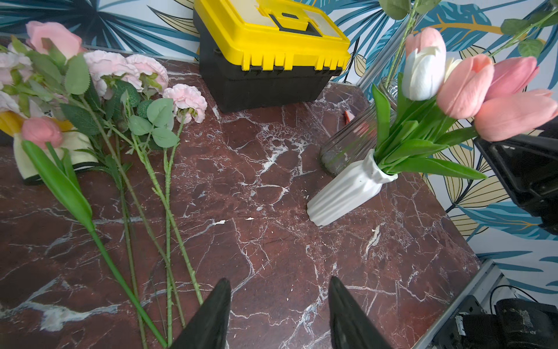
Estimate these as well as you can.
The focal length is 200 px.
Relative to the end effector, the white ribbed vase falls on the right.
Relative to the end effector, the pale glove falls on the left.
The forward offset of the pale glove from the gripper's fingertips along the gripper's axis is 20.6 centimeters.
